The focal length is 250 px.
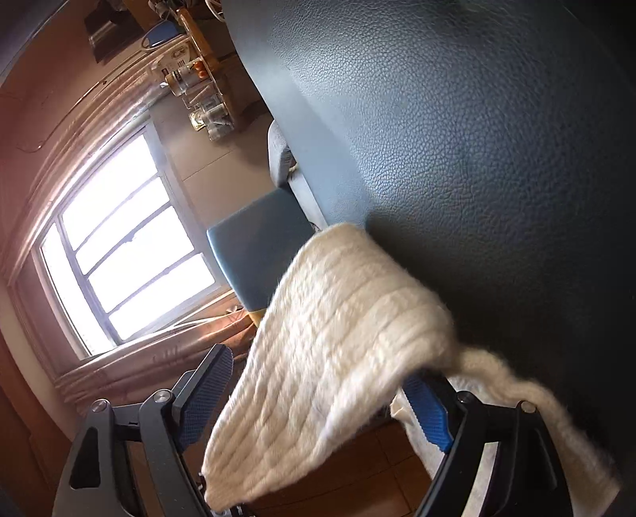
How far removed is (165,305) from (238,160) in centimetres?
90.9

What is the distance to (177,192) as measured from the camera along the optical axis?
1086mm

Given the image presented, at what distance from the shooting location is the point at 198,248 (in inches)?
46.66

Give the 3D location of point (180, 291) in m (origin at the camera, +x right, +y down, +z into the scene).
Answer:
(-0.755, 0.083, 1.246)

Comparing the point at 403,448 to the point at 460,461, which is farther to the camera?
the point at 403,448

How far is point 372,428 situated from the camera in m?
1.558

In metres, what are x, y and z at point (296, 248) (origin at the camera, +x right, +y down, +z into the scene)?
(-0.058, -0.100, 0.863)

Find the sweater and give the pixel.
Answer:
(338, 358)

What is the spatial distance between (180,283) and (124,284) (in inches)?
16.22

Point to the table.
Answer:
(477, 158)

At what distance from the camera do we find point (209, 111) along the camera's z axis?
0.767 meters

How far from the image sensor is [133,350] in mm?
1043

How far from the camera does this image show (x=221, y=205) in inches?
43.08

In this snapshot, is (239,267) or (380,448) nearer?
(239,267)

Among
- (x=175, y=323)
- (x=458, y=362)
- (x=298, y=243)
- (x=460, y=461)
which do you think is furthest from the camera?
(x=175, y=323)

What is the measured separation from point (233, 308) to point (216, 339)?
18.0 centimetres

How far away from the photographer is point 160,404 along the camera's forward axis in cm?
6.1

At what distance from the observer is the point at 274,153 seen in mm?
453

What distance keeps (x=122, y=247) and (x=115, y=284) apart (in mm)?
241
